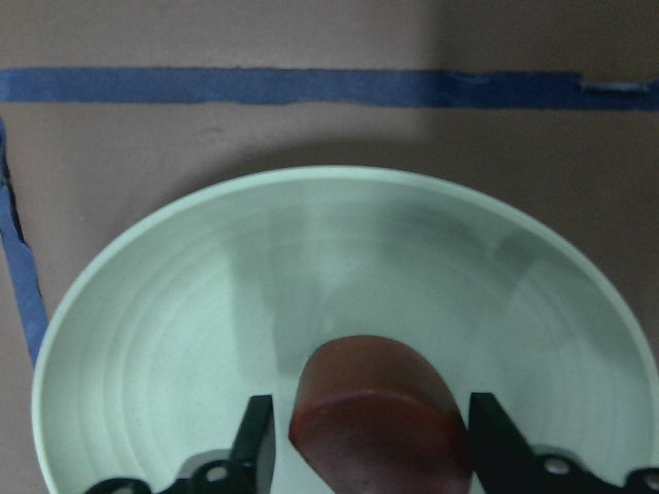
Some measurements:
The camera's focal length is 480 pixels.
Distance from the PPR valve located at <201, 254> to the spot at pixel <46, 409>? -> This photo doesn't show any PPR valve.
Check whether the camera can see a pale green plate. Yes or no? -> yes
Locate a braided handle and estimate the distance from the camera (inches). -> I can't tell, because I don't see any braided handle.
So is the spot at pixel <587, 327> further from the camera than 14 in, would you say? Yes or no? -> no
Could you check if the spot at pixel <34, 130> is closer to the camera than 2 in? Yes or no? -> no
